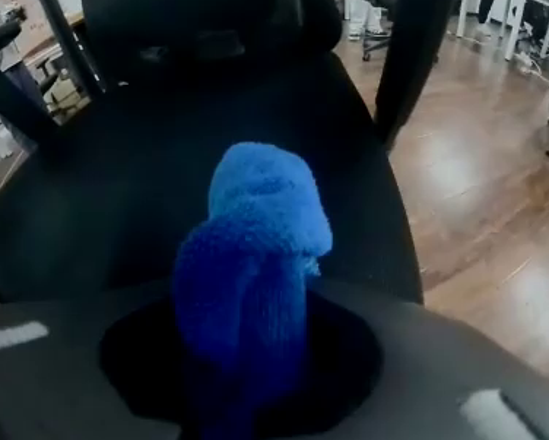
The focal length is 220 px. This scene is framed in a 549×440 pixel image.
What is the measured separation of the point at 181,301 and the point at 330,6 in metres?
0.380

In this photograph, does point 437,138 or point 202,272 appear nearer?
point 202,272

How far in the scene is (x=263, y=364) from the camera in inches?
2.81

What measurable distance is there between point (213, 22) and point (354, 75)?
4.493 ft

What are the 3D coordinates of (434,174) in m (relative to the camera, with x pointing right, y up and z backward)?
(0.664, 0.151, -0.814)

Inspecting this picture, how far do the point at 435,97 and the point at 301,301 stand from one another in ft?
5.180

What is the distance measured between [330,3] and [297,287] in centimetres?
36.3

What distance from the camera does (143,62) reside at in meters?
0.296

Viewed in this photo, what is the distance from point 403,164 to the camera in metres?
0.858

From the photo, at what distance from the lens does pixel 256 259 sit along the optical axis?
0.227 ft

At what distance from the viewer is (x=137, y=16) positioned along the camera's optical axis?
217 millimetres

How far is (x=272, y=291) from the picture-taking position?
0.072 meters

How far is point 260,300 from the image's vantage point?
0.071m

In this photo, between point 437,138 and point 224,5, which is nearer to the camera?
point 224,5

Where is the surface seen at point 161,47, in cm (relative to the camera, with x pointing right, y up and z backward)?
(-19.5, 29.0, -27.3)

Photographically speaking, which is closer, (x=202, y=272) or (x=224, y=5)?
(x=202, y=272)

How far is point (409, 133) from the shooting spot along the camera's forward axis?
0.939 metres

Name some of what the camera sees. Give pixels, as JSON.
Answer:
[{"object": "cloth", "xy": [253, 241]}, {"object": "seat", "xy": [143, 183]}]
